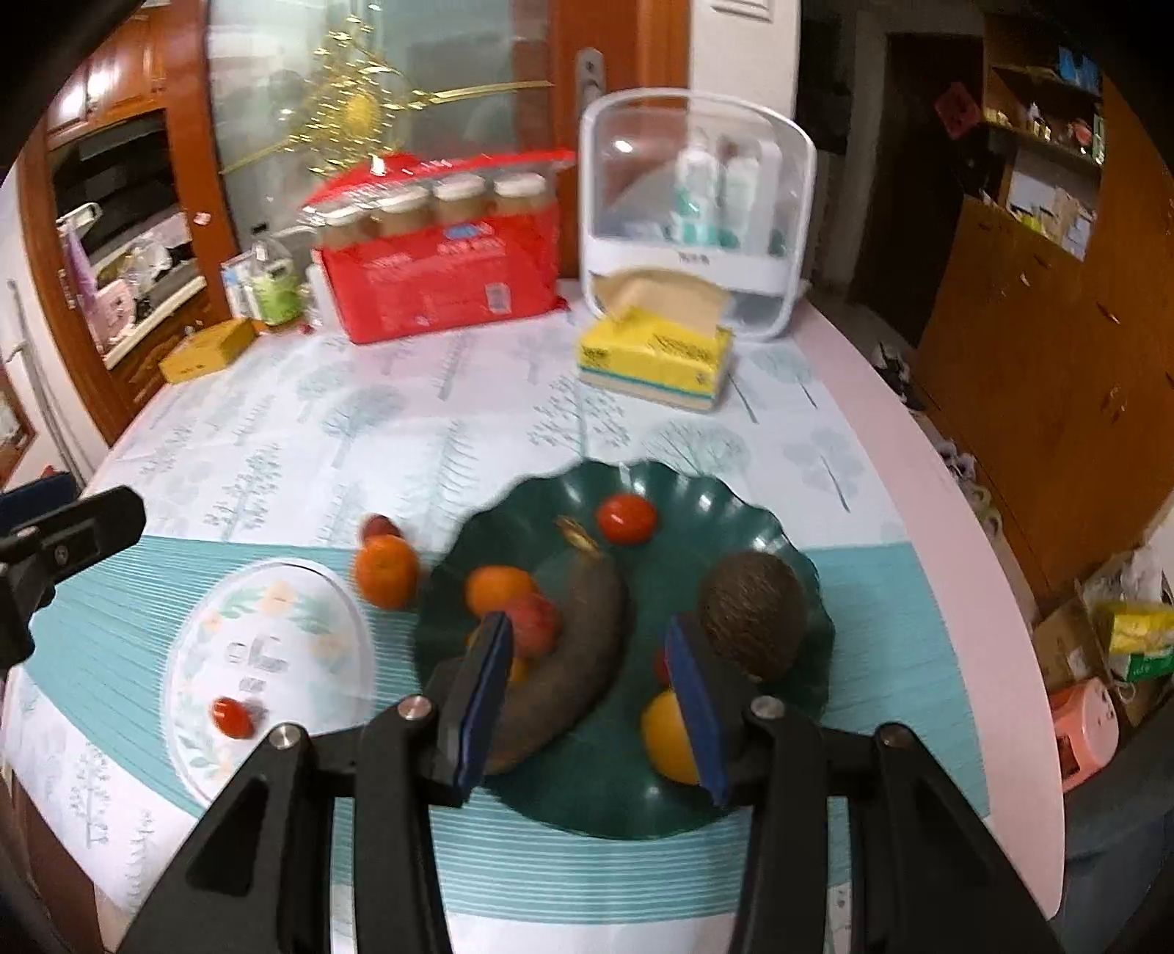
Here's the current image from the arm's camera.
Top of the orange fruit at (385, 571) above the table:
3.8 centimeters
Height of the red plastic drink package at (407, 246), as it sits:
21.5 centimeters
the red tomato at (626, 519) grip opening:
3.8 centimeters
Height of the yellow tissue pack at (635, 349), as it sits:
7.7 centimeters
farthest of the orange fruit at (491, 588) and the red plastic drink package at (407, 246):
the red plastic drink package
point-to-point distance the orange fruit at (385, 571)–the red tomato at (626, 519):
15.2 centimeters
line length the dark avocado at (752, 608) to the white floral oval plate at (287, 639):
29.3 centimeters
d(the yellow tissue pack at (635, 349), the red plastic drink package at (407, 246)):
29.1 centimeters
